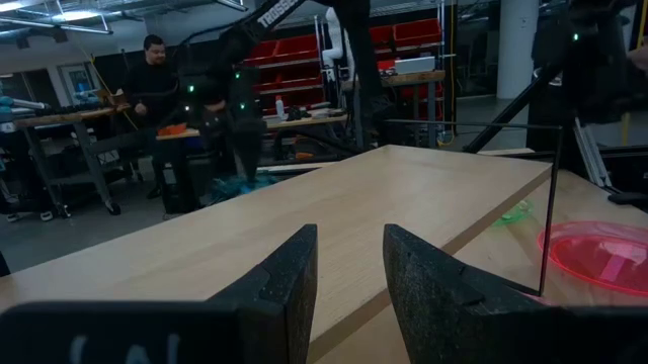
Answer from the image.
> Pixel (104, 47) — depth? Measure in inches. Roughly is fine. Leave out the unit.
177
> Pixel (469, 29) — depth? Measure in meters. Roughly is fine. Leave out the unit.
4.47
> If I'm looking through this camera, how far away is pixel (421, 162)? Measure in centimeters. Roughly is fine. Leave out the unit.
35
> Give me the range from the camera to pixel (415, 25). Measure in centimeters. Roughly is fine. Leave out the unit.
355
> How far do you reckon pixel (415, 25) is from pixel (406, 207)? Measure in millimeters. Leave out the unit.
3860
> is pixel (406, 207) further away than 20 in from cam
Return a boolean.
false
